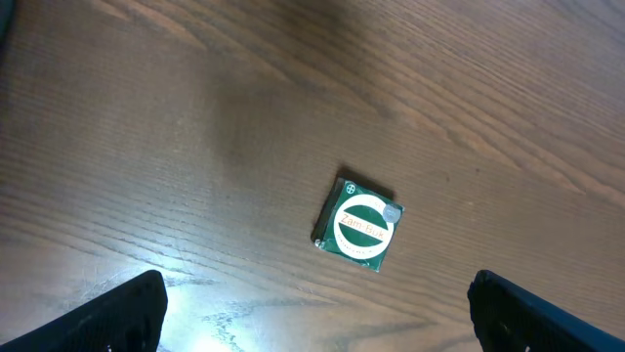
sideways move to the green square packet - right 4.0 cm
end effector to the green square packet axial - 15.7 cm
